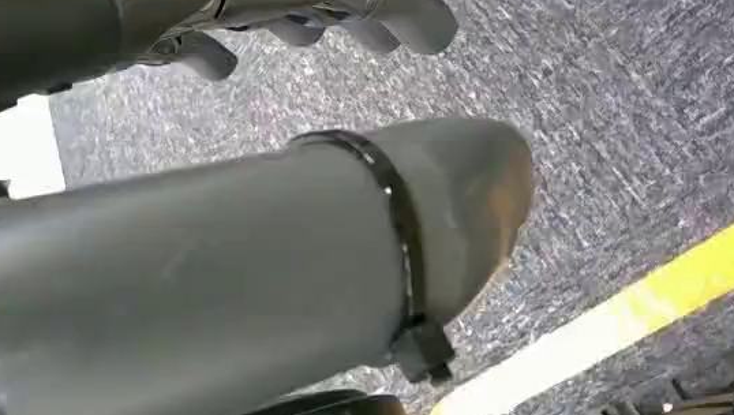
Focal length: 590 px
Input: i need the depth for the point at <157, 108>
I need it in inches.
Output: 45.6 in.
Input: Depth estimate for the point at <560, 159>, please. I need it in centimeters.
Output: 63.4 cm.
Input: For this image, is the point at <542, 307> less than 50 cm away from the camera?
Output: No.
